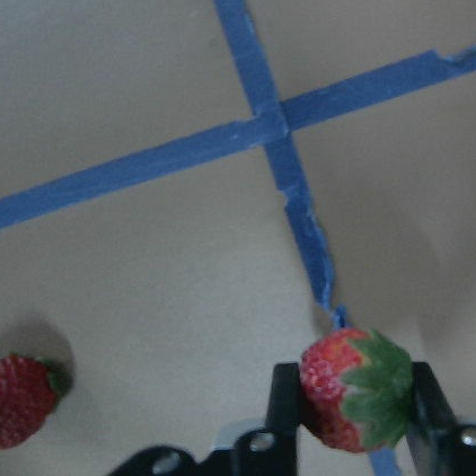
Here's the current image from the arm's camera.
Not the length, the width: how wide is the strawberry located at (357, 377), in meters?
0.028 m

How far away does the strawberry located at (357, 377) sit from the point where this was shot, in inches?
5.2 in

